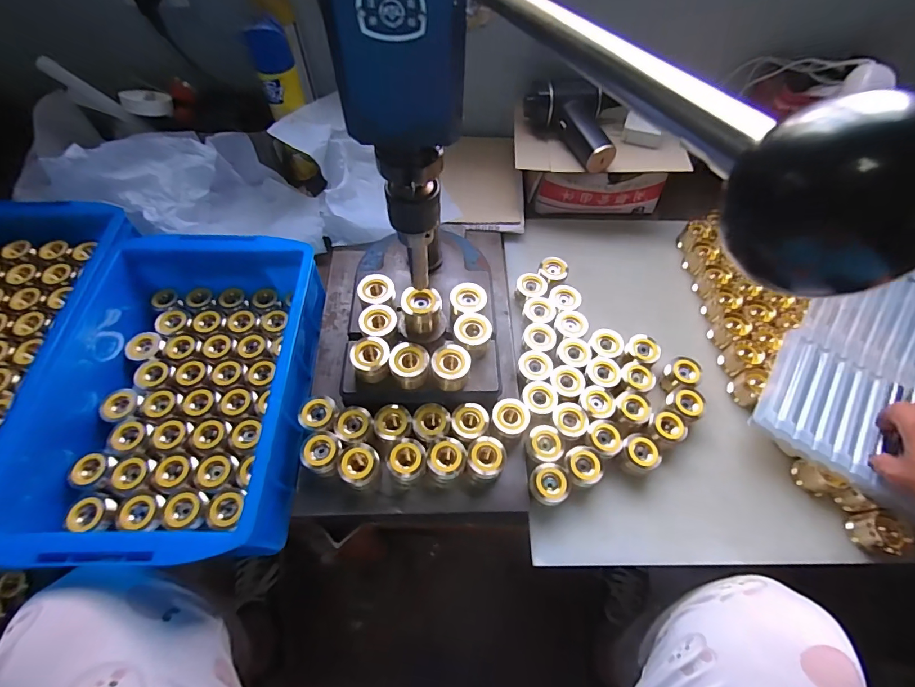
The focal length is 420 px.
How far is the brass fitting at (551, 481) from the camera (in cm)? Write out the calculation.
Edge pixels: (549, 462), (549, 506)
True size ≈ 4.7 cm
Size in pixels = 506 − 462 = 44 px
Depth = focal length × true size / size in pixels = 420 × 4.7 / 44 = 44.9 cm
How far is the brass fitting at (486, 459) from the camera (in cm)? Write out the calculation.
Edge pixels: (484, 435), (484, 483)
True size ≈ 5.2 cm
Size in pixels = 483 − 435 = 48 px
Depth = focal length × true size / size in pixels = 420 × 5.2 / 48 = 45.5 cm
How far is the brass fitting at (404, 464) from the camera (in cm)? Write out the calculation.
Edge pixels: (406, 438), (406, 485)
True size ≈ 5.0 cm
Size in pixels = 485 − 438 = 47 px
Depth = focal length × true size / size in pixels = 420 × 5.0 / 47 = 44.7 cm
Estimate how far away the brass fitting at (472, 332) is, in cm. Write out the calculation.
Edge pixels: (473, 312), (473, 358)
True size ≈ 5.2 cm
Size in pixels = 358 − 312 = 46 px
Depth = focal length × true size / size in pixels = 420 × 5.2 / 46 = 47.5 cm
